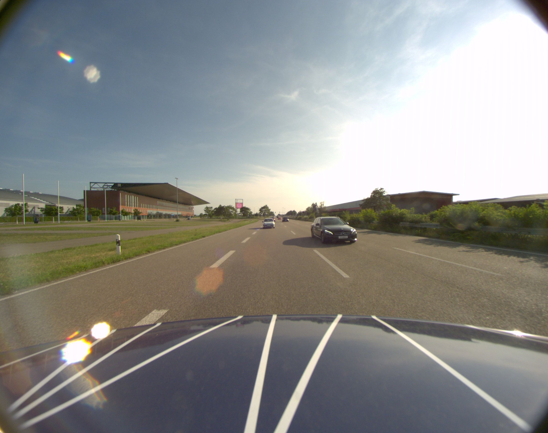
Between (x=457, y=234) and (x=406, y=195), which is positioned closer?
(x=457, y=234)

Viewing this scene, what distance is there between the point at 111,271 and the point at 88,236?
25.8m

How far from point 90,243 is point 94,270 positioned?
17723 millimetres

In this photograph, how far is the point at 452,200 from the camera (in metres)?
71.2

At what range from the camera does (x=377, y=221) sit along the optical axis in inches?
795

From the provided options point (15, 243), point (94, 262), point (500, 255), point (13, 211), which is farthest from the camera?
point (13, 211)

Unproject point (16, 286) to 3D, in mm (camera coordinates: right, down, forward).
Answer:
(-6556, 1718, 4872)

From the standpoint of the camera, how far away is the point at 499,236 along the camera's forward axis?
890cm

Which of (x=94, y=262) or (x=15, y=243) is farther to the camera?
(x=15, y=243)

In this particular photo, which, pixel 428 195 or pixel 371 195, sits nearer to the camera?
pixel 371 195

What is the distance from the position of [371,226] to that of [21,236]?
4150 centimetres

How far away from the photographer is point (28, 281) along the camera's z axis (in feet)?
18.7

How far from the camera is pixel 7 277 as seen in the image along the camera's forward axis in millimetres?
6200

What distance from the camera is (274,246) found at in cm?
1073

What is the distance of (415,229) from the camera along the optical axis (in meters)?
14.2

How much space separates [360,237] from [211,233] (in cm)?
1398

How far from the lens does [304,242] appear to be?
12171 millimetres

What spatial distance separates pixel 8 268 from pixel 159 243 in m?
6.60

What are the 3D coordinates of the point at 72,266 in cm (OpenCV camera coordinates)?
(-793, 185, 753)

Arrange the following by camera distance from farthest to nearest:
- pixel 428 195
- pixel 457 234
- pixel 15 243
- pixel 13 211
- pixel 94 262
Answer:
pixel 428 195 → pixel 13 211 → pixel 15 243 → pixel 457 234 → pixel 94 262

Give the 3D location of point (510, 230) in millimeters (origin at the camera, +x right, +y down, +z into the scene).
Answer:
(10123, 508, 8292)

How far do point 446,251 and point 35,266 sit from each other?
670 inches

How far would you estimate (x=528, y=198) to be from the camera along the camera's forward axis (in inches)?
1962
